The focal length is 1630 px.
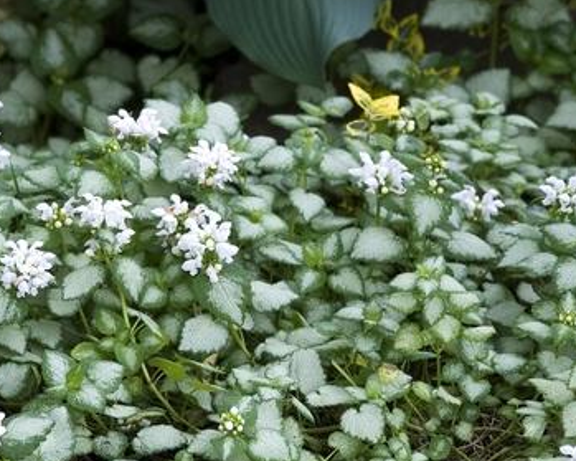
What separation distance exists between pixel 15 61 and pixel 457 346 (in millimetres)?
1389

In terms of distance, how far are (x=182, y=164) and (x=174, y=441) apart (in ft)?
1.51

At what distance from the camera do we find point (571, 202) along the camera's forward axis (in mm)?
2482

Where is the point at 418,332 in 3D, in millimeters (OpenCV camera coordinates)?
(187, 146, 2340)

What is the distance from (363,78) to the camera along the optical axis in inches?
122

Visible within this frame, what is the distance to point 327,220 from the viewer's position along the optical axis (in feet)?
8.26

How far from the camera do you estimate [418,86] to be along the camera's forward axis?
3001 millimetres

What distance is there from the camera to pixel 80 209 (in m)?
2.35

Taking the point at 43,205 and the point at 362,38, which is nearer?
the point at 43,205

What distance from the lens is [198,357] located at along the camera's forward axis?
244cm

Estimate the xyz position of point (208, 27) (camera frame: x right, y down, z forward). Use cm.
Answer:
(-16, -40, 321)

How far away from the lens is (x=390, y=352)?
2.35 m

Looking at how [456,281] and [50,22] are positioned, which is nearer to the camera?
[456,281]

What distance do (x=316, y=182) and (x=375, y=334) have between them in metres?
0.35

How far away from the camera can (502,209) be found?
8.80 feet

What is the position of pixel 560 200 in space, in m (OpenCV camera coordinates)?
(0.42, -0.05, 2.49)

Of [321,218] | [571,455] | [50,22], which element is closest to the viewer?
[571,455]

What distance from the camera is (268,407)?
86.9 inches

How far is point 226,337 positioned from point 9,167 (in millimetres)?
532

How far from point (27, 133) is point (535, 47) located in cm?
97

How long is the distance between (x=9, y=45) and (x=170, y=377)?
1.05 meters

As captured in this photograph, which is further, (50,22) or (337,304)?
(50,22)

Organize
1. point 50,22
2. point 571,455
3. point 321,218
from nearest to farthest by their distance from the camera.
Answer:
point 571,455 < point 321,218 < point 50,22
